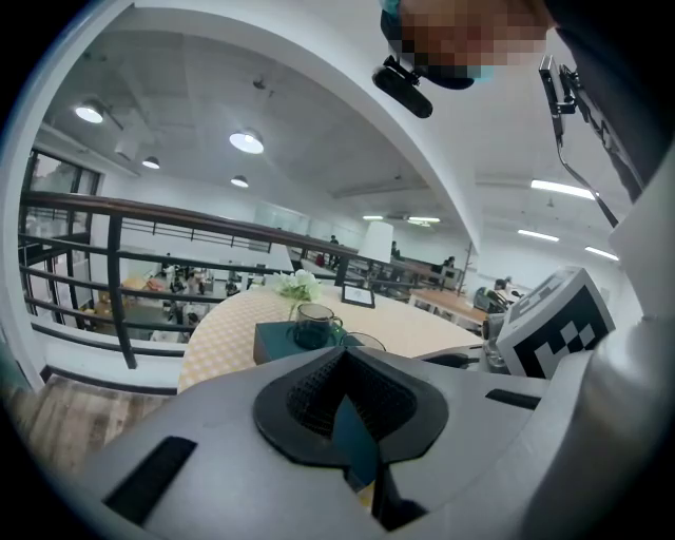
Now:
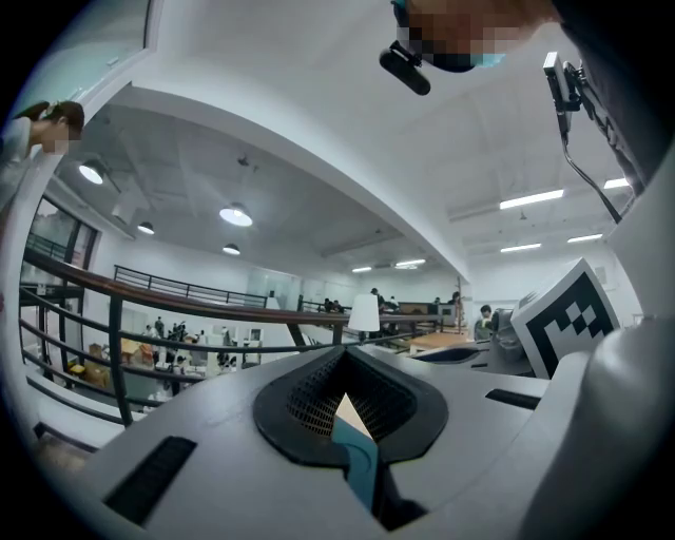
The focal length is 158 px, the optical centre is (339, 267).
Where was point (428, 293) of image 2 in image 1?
[435, 254]
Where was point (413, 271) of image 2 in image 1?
[425, 229]
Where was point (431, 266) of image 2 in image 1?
[444, 228]
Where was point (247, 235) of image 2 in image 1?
[257, 167]
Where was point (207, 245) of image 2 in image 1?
[214, 177]
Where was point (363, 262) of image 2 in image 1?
[376, 210]
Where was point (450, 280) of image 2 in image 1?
[460, 246]
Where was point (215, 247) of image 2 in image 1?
[223, 179]
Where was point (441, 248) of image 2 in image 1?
[461, 209]
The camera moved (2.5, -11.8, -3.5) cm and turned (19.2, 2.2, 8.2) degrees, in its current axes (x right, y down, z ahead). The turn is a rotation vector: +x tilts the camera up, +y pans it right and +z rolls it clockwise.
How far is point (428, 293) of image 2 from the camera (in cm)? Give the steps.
Match in image 1: (435, 254)
Lens distortion: too large to triangulate
Depth by eye ≈ 483.5 cm
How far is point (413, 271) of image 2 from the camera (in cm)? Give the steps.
Match in image 1: (425, 229)
Lens distortion: too large to triangulate
Depth by eye ≈ 531.9 cm
